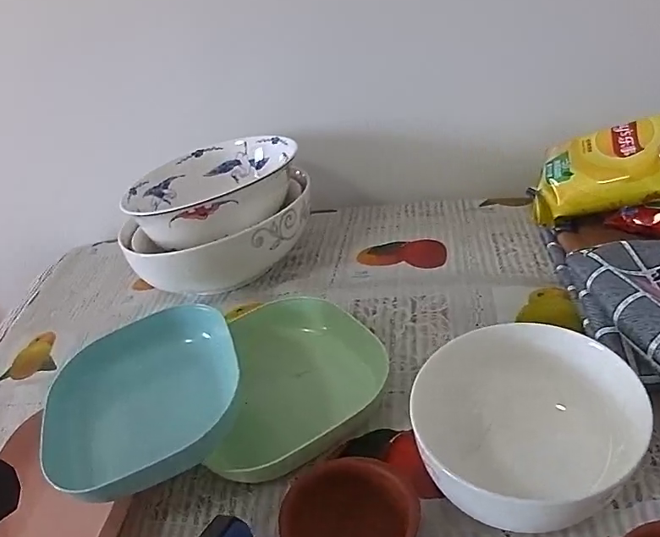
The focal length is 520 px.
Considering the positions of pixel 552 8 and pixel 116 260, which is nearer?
pixel 552 8

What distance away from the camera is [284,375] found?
0.370m

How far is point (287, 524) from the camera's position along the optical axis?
23.6 centimetres

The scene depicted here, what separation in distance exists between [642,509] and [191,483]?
0.272m

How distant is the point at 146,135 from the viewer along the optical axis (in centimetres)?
60.0

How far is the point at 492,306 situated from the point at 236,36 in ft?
1.316

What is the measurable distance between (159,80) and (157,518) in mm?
472

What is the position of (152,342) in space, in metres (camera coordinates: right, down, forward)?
(-0.130, 0.047, 0.362)

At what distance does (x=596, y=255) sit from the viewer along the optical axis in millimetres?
352

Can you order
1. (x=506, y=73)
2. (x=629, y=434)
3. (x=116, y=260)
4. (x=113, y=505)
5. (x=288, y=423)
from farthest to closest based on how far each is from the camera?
(x=116, y=260), (x=506, y=73), (x=288, y=423), (x=113, y=505), (x=629, y=434)

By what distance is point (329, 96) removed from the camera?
22.03 inches

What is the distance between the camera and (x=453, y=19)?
19.83 inches

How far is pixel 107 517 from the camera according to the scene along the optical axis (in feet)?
0.850

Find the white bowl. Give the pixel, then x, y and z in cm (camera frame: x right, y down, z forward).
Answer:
(533,424), at (11.3, 8.7, 26.6)

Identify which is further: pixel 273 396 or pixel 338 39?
pixel 338 39

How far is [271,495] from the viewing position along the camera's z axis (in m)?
0.287

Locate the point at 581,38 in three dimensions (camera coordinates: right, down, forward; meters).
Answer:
(0.251, -0.267, 0.488)

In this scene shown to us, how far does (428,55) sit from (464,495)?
460 millimetres
